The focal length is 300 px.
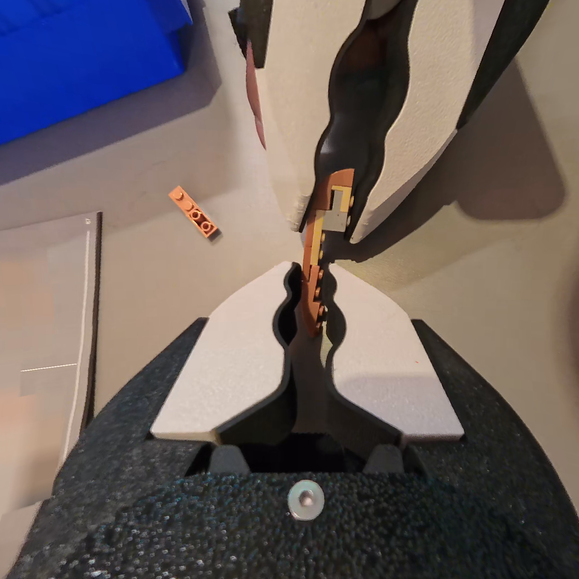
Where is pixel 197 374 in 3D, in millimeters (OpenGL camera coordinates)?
(-22, -21, -76)

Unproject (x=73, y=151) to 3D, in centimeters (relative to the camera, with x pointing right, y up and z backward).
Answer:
(-13.6, 8.7, -20.4)

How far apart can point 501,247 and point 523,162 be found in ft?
0.15

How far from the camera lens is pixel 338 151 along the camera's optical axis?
0.16 meters

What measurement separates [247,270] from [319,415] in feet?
0.26

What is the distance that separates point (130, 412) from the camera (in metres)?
0.07

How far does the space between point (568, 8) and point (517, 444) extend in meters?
0.23

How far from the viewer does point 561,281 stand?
0.409ft

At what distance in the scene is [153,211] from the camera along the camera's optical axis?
0.591 feet

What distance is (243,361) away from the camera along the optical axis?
7.9 cm

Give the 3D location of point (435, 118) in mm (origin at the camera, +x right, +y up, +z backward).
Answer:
(51, 60, -103)

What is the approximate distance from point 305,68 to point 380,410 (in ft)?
0.33

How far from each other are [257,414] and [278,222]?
4.49 inches

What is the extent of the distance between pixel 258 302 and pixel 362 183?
6.4 centimetres

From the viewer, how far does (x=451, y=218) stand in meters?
0.14

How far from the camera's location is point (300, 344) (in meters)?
0.14

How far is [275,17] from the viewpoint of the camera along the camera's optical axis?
0.296ft

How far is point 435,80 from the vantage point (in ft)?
0.32
